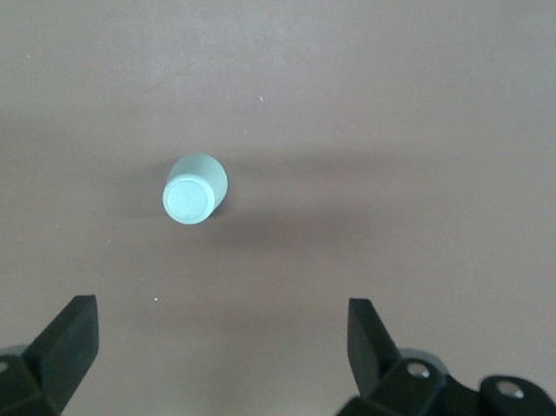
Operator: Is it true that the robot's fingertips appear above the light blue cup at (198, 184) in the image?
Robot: No.
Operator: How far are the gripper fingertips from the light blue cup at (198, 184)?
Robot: 11.5 inches.
